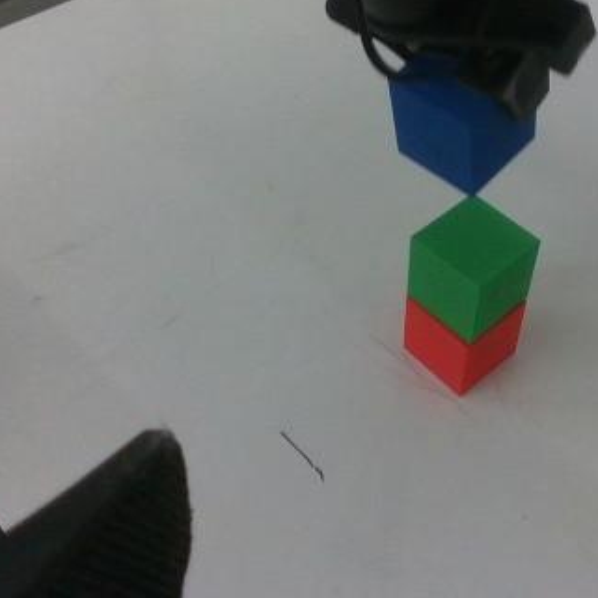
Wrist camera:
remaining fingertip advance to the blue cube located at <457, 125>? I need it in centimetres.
About 27.8 centimetres
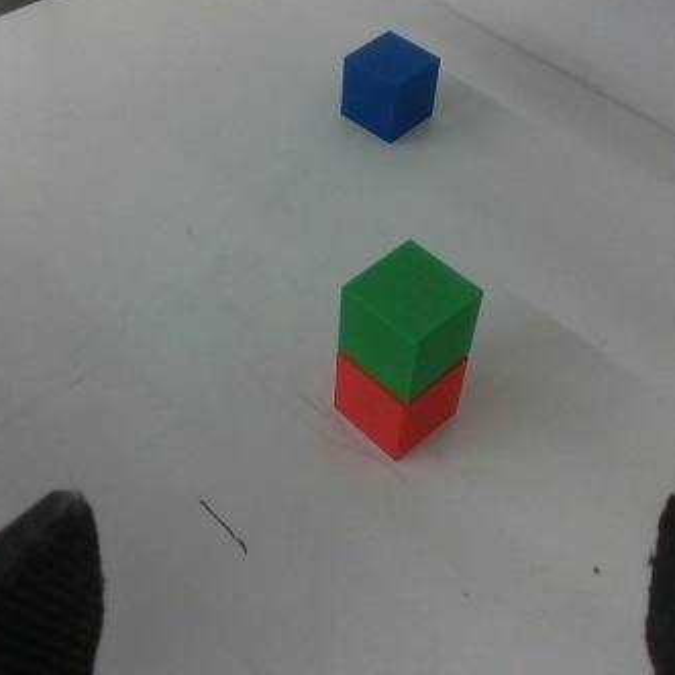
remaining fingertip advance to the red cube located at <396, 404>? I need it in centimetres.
About 32.7 centimetres
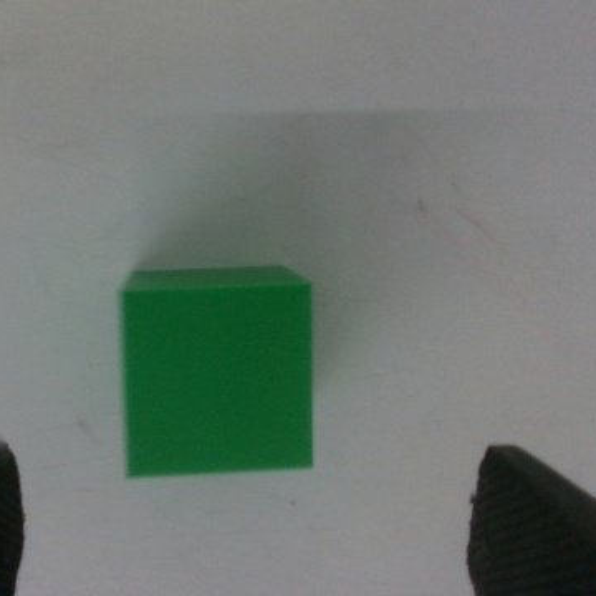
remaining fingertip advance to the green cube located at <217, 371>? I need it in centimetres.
About 8.0 centimetres
